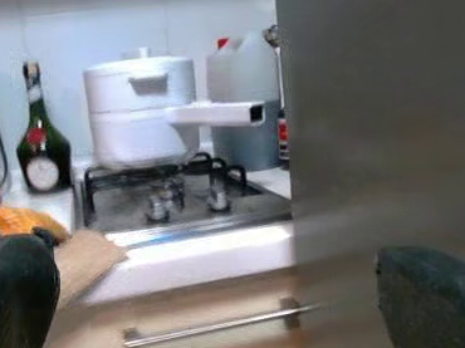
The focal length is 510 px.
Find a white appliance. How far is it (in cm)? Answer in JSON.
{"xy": [147, 114], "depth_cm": 81.8}
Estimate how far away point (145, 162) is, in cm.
83.5
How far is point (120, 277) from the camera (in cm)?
53.2
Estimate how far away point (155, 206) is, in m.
0.63
